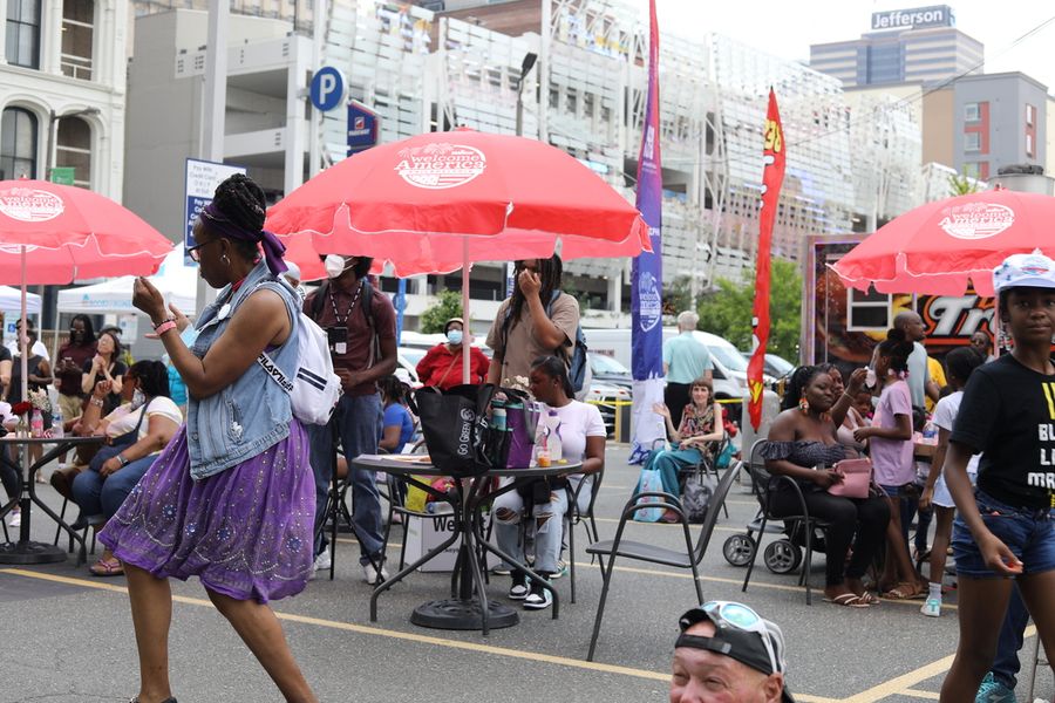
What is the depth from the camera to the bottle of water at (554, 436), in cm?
771.9
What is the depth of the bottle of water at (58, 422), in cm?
948.4
